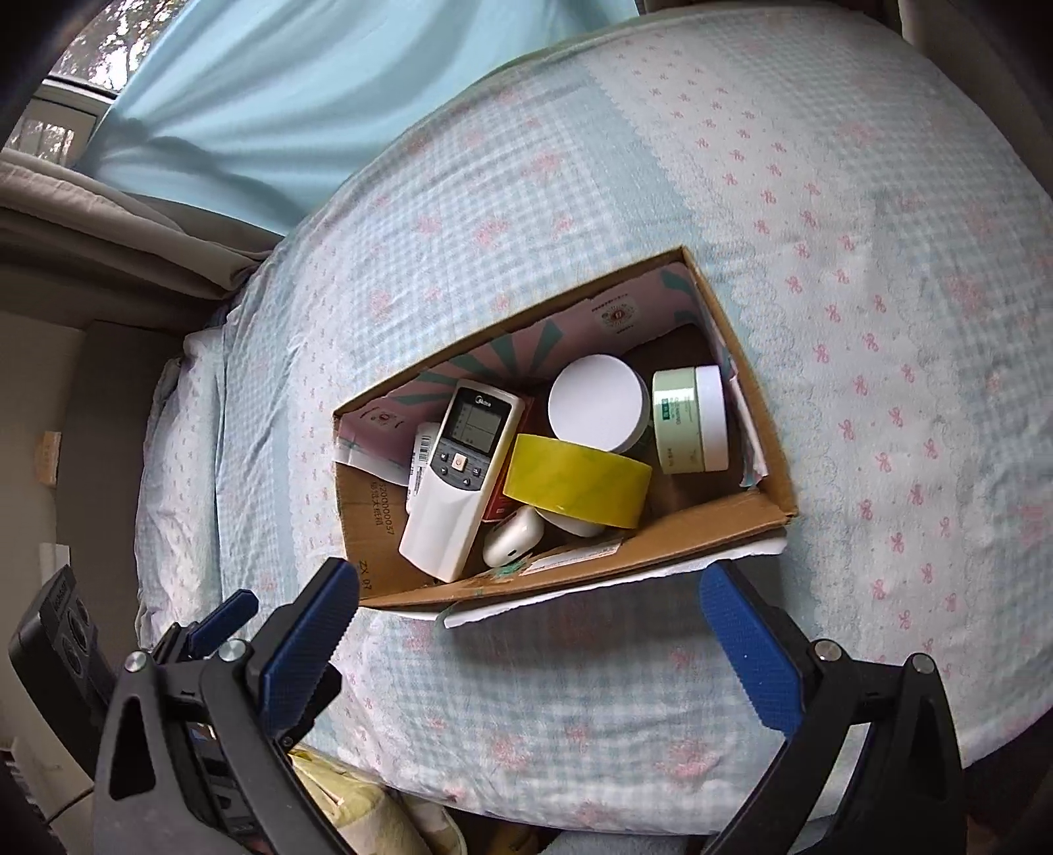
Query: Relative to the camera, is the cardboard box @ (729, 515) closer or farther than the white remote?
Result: closer
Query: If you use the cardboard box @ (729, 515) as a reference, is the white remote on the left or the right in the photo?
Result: left
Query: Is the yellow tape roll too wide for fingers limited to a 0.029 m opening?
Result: Yes
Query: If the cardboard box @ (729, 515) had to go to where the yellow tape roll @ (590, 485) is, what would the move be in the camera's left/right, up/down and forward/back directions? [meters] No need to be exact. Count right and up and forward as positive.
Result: [-0.08, 0.02, 0.02]
